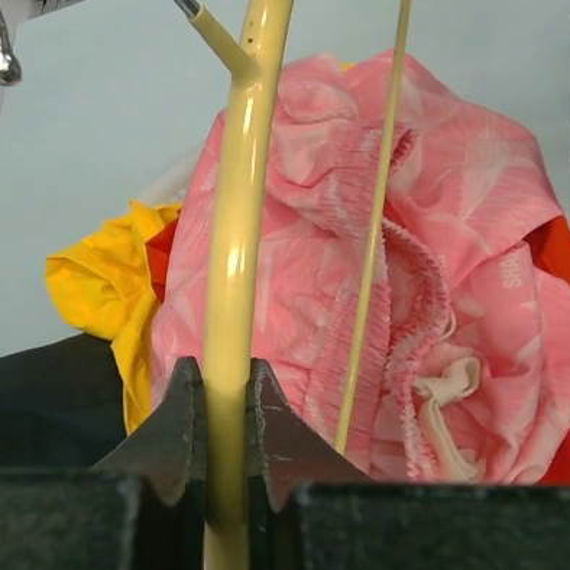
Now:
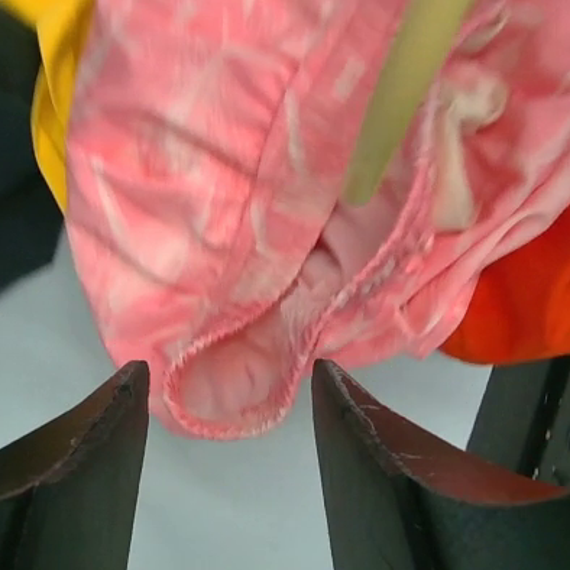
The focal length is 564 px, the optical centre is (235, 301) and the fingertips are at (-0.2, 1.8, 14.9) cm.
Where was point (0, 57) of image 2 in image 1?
[92, 387]
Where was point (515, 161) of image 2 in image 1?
[497, 429]
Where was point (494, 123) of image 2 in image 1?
[475, 392]
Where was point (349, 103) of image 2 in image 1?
[356, 396]
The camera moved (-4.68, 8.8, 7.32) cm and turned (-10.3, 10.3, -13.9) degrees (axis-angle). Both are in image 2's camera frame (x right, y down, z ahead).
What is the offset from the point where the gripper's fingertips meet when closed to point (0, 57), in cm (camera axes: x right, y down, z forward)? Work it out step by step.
In image 1: (92, 387)
Lens distortion: small
Corrected for the turn = (92, 387) rotated by (10.3, -10.3, 13.9) degrees = (-26, 236)
Disparity in y = 236 - 57 = 179 px
Pixels from centre = 236 - 301 = -65 px
Depth = (focal length * move down - pixels from centre * move ahead) / disparity = (564 * 8.8 - (-65) * 7.32) / 179 = (4963.2 - (-475.8)) / 179 = 5439 / 179 = 30.4 cm
Right of the camera ~ -12.8 cm
Down from the camera ~ -13.3 cm
From the fingertips = (right, down, depth) - fingertips = (-12.8, -13.3, 30.4) - (-0.2, 1.8, 14.9) = (-12.6, -15.1, 15.5) cm
Would closing now pinch that exact spot? no
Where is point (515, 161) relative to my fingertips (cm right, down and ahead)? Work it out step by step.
In image 1: (497, 429)
Lens distortion: small
Corrected for the turn = (497, 429) rotated by (10.3, -10.3, 13.9) degrees = (354, 364)
Disparity in y = 364 - 161 = 203 px
Pixels from centre = 364 - 301 = 63 px
Depth = (focal length * move down - pixels from centre * move ahead) / disparity = (564 * 8.8 - 63 * 7.32) / 203 = (4963.2 - 461.16) / 203 = 4502.04 / 203 = 22.2 cm
Right of the camera = (x - centre x) * depth / focal length = (515 - 235) * 22.2 / 564 = 11.0 cm
Down from the camera = (y - centre y) * depth / focal length = (161 - 301) * 22.2 / 564 = -5.5 cm
From the fingertips = (right, down, depth) - fingertips = (11.0, -5.5, 22.2) - (-0.2, 1.8, 14.9) = (11.2, -7.3, 7.3) cm
Would closing now pinch that exact spot? no
